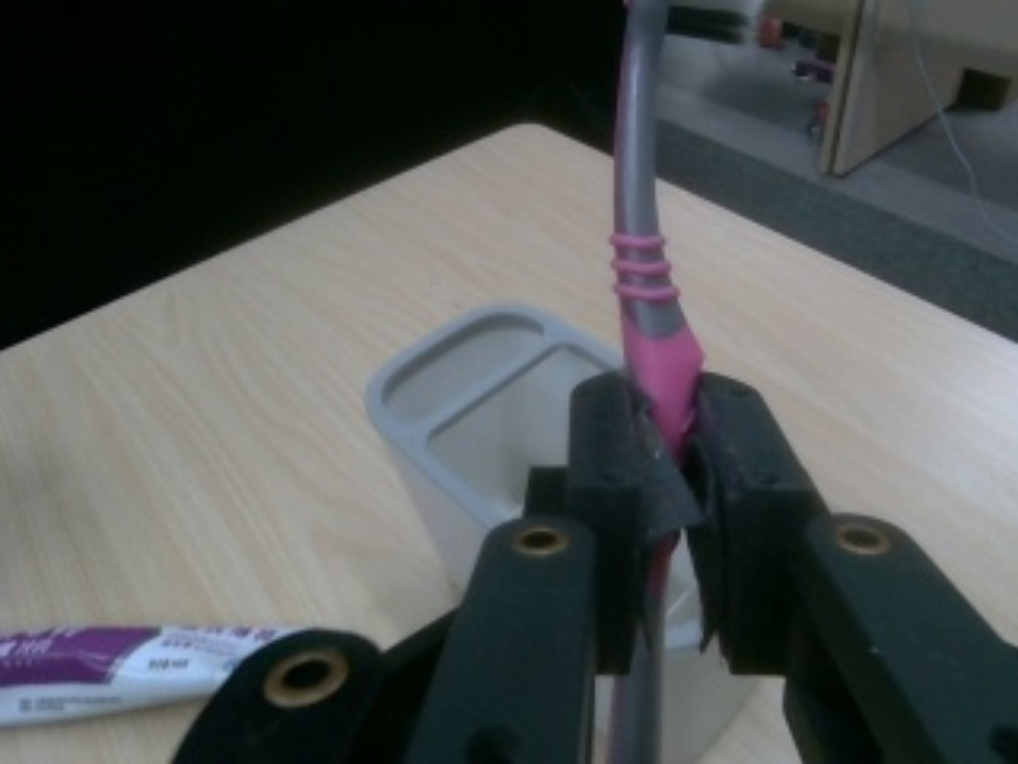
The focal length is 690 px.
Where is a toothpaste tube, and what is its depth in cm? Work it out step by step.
Pixel: (30, 676)
Edge pixels: (101, 627), (109, 710)
Size in pixels = sqrt((109 - 101)^2 + (710 - 627)^2) = 83 px
Real size: about 3.2 cm
Depth = focal length * real size / size in pixels = 690 * 3.2 / 83 = 26.6 cm
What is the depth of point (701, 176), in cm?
181.3
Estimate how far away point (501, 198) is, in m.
0.545
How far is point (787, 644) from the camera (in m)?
0.076
